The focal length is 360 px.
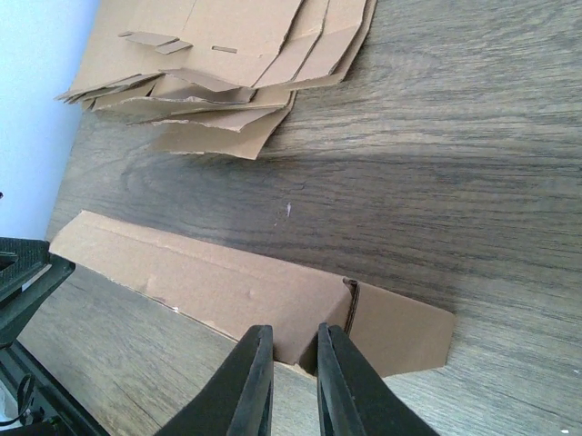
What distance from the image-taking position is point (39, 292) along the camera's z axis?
22.2 centimetres

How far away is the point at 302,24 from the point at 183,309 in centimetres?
29.1

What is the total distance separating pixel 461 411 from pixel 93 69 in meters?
0.682

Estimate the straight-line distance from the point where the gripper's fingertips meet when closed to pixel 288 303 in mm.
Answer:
13

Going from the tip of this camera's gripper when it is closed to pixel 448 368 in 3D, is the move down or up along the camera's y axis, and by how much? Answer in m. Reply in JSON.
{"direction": "down", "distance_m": 0.050}

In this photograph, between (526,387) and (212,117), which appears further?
(212,117)

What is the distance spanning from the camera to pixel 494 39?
22.4 centimetres

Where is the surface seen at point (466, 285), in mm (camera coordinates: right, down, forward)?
(102, 39, 203)

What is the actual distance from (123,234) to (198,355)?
0.182m

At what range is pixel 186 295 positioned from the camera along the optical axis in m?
0.124

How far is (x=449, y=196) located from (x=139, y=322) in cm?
33.2

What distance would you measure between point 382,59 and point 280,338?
0.806ft

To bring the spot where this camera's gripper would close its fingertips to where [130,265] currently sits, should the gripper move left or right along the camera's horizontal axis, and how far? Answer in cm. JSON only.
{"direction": "left", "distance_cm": 7.1}

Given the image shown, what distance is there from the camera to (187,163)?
39.3 centimetres

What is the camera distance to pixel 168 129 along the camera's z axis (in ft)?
1.311

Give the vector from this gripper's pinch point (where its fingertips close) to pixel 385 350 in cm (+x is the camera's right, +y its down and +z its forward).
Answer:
(3.3, 1.4, 3.3)

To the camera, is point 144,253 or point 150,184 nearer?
point 144,253

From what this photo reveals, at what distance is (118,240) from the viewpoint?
174 mm

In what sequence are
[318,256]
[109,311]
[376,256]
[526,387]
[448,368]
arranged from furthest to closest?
[109,311] > [318,256] > [376,256] > [448,368] > [526,387]

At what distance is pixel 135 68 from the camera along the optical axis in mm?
497

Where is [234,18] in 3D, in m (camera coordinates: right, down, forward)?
(-0.060, -0.217, 0.382)

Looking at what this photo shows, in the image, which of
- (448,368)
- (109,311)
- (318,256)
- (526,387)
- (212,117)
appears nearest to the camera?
(526,387)

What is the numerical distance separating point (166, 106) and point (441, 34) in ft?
0.772

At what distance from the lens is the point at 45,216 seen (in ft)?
2.112

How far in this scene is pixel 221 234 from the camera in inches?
13.18

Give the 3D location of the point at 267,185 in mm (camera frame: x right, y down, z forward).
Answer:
(-19, -28, 313)
